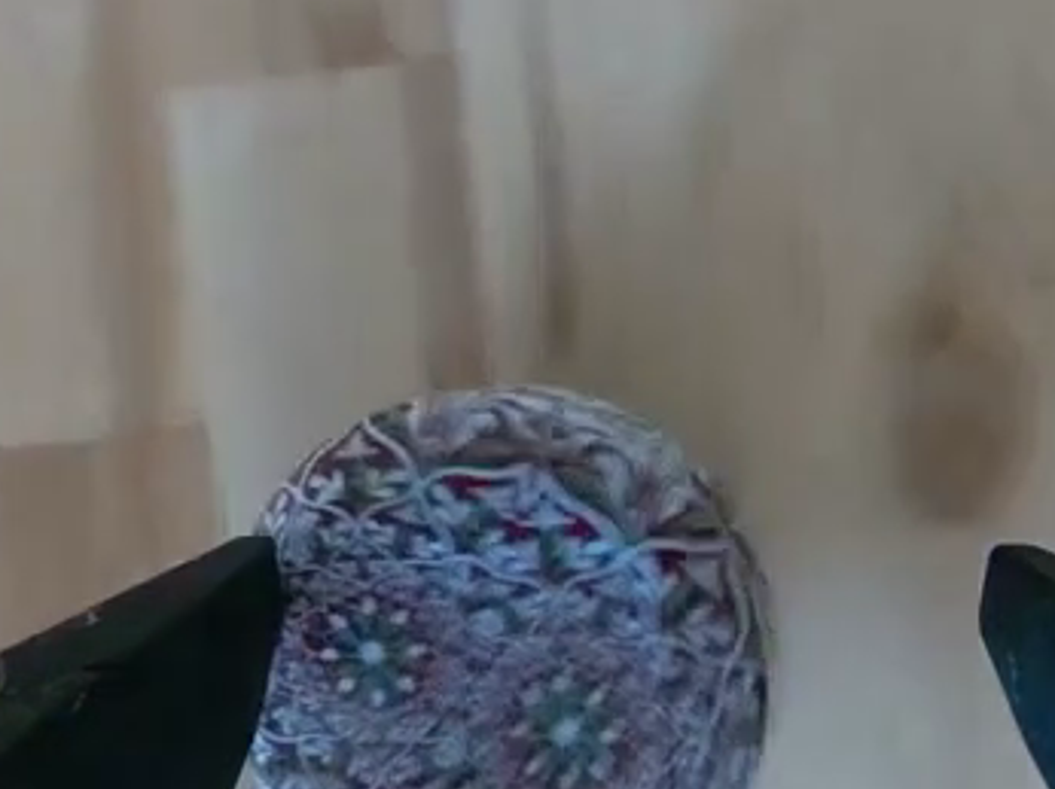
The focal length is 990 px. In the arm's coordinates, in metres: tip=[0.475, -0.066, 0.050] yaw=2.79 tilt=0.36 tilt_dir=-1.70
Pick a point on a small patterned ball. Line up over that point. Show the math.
Small patterned ball: pixel (516, 674)
Where the gripper would land: (638, 607)
Offset right in the image ≈ -0.012 m
Offset up in the image ≈ -0.005 m
Image right, in the arm's axes = (cos(yaw), sin(yaw)) = (cos(2.79), sin(2.79)) = (-0.939, 0.344)
Image up, in the arm's axes = (-sin(yaw), cos(yaw)) = (-0.344, -0.939)
Move = offset right · image right + offset up · image up = -0.012 · (-0.939, 0.344) + (-0.005) · (-0.344, -0.939) = (0.013, 0.001) m
Goal = tip + move = (0.475, -0.066) + (0.013, 0.001) = (0.488, -0.065) m
Distance to move = √(0.013² + 0.001²) = 0.013 m
Lined up before the move (within 0.02 m)? 0.013 < 0.02, so yes
